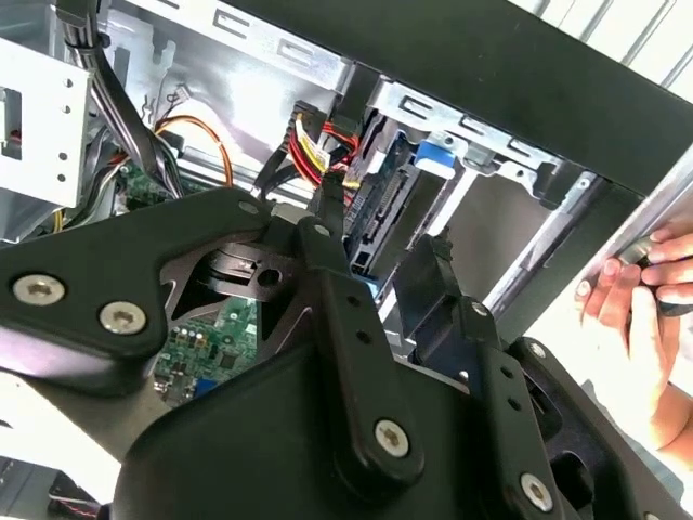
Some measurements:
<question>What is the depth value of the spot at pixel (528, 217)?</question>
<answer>22.7 cm from the camera.</answer>
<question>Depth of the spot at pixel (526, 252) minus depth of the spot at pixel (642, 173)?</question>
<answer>The spot at pixel (526, 252) sits 2.8 cm further back.</answer>
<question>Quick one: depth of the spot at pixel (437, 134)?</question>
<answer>Approximately 17.3 cm.</answer>
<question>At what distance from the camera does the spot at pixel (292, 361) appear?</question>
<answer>Close to 7.7 cm.</answer>
